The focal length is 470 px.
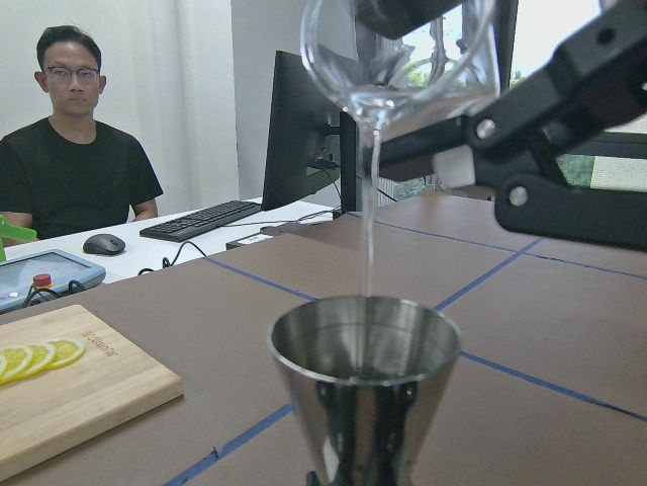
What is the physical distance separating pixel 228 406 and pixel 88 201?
4.478 feet

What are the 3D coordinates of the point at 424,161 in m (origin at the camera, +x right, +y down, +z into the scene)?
(0.029, -0.025, 0.138)

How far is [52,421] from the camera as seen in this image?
0.37 meters

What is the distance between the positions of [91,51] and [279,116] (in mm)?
907

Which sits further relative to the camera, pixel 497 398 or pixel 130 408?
pixel 497 398

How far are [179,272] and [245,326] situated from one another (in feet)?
0.72

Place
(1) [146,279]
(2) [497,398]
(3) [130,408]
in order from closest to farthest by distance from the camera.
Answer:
(3) [130,408] → (2) [497,398] → (1) [146,279]

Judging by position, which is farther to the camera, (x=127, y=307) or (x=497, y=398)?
(x=127, y=307)

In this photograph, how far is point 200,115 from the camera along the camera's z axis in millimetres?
2507

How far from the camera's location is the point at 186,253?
3.791ft

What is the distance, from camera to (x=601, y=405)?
1.396 ft

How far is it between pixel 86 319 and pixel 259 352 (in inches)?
8.22

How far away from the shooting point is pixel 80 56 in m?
1.44

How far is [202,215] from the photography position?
4.768ft

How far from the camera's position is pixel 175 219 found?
139.7 centimetres

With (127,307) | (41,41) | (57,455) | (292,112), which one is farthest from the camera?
(41,41)

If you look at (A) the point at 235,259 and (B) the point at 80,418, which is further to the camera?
(A) the point at 235,259

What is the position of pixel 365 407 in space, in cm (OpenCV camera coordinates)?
(1.0, 4.0, 11.7)

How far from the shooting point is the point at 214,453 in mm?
362

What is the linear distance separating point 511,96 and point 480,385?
39.5 centimetres

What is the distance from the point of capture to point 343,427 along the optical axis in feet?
0.40

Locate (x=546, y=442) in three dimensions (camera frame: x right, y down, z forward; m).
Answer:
(0.179, 0.159, 0.377)

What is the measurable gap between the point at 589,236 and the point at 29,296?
2.635ft
